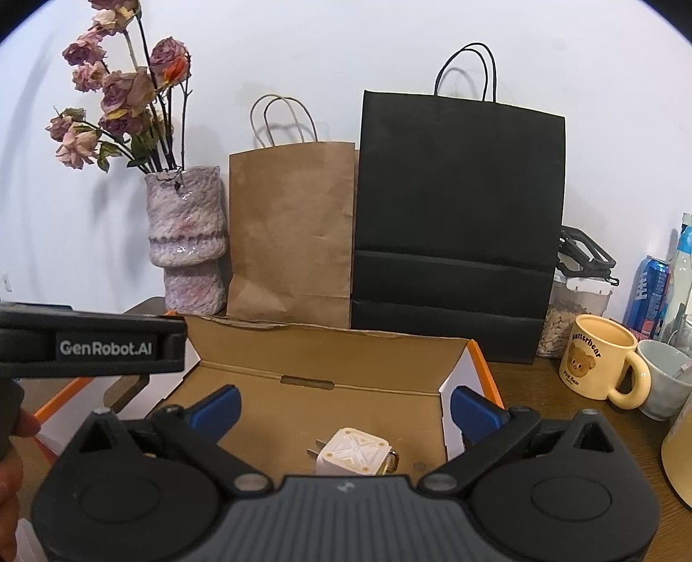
The segment joining the small white cube-shaped plug adapter at 352,453 and the cream bear-print mug at 600,361 has a length of 30 cm.
Seen from the camera, the surface at 287,382 lies at a depth of 34 cm.
From the lens, the half-hidden clip-lid jar at 575,302 is about 35 cm away.
Of the small white cube-shaped plug adapter at 352,453 and the surface at 479,304, the camera is closer to the small white cube-shaped plug adapter at 352,453.
Relative to the camera, the cream bear-print mug at 600,361 sits at a depth of 29 cm.
In camera coordinates, the surface at 482,247 has a depth of 35 cm.
From the surface at 215,460 to the half-hidden clip-lid jar at 575,302 it is 44 cm.
